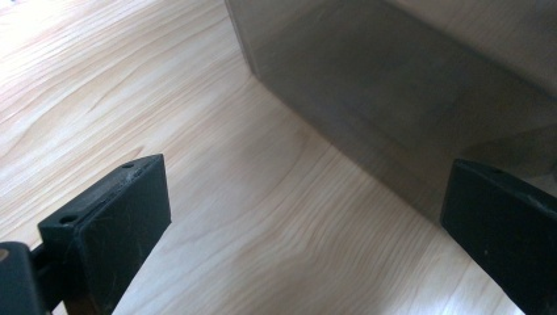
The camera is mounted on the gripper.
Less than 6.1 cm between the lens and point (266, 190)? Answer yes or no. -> No.
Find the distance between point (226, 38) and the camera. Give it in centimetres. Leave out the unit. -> 20.4
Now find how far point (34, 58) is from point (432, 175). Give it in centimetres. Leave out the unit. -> 26.1
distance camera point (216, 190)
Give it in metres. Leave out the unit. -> 0.152
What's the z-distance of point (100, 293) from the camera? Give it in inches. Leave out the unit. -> 2.3
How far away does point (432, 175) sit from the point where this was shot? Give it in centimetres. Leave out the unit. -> 10.4
